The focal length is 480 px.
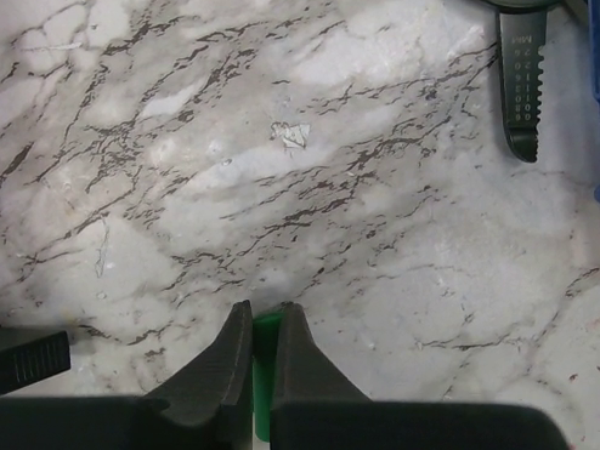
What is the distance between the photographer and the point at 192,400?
0.074 m

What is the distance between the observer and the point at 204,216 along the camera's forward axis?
0.148m

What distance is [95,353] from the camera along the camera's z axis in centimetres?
15.5

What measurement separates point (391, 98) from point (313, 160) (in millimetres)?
29

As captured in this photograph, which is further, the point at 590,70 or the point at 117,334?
the point at 117,334

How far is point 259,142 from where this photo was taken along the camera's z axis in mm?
145

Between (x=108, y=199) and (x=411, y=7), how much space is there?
10.6 centimetres

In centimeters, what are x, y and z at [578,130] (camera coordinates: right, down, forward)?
(8.3, -2.8, 14.4)

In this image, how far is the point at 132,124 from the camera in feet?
0.474

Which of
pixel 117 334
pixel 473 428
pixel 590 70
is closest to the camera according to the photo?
pixel 473 428

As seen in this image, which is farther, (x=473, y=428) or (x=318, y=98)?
(x=318, y=98)

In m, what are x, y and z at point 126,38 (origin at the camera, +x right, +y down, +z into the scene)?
(-0.051, -0.054, 0.141)

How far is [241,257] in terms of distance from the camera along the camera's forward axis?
0.493 ft

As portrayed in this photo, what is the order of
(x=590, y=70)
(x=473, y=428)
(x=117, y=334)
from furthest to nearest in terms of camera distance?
(x=117, y=334) > (x=590, y=70) > (x=473, y=428)

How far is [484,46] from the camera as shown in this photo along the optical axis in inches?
5.56

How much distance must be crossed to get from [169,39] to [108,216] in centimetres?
5.6

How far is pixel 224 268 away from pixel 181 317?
22mm

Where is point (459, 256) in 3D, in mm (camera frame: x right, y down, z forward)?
(50, 10, 150)

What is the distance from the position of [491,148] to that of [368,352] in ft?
0.244

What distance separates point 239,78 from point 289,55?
0.052 feet

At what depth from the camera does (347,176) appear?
146mm

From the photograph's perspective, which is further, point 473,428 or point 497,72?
point 497,72

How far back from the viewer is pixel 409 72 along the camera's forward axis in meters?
0.142
